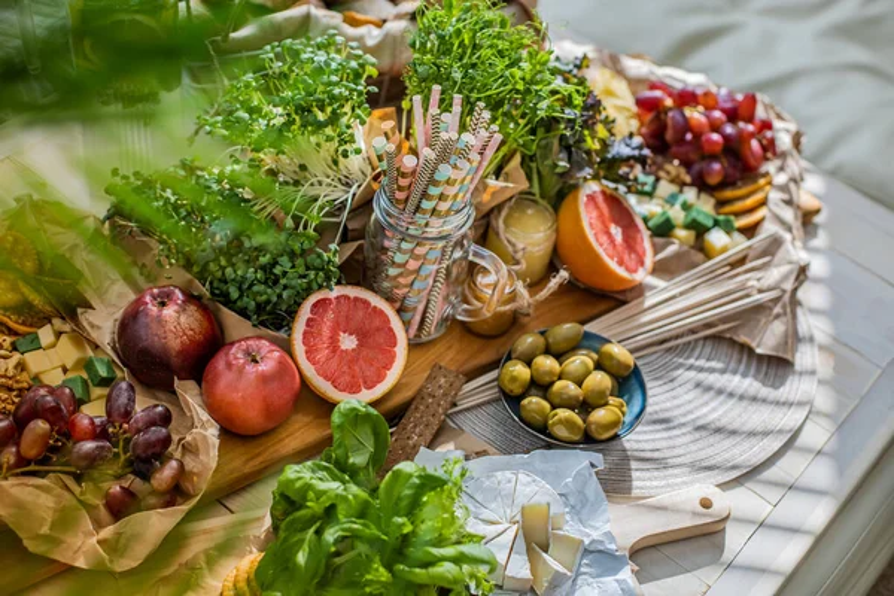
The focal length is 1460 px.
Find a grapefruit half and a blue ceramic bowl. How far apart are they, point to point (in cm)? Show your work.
Grapefruit half: at (349, 344), depth ≈ 127.3 cm
Blue ceramic bowl: at (625, 388), depth ≈ 131.2 cm
Gap across the image ≈ 24.9 cm
Depth gap = 131.2 - 127.3 = 3.9 cm
Distance = √(gap across the image² + depth gap²) = √(24.9² + 3.9²) = 25.2 cm
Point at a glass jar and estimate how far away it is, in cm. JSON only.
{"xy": [426, 267], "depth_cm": 127.6}
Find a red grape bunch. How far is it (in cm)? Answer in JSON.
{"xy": [707, 131], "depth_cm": 156.2}
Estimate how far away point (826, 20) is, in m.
2.010
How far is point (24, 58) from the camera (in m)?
0.570
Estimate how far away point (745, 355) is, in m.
1.412
